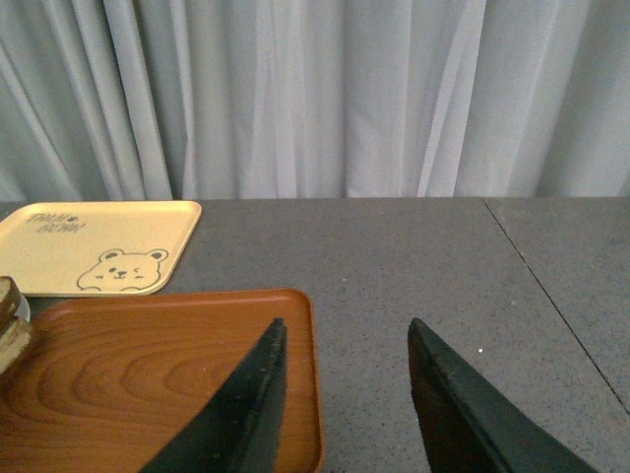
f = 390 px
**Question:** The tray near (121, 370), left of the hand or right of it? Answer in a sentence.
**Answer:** Horizontally, the tray near (121, 370) is offset from the gripper to the left.

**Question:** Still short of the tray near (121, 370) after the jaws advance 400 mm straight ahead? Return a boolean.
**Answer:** false

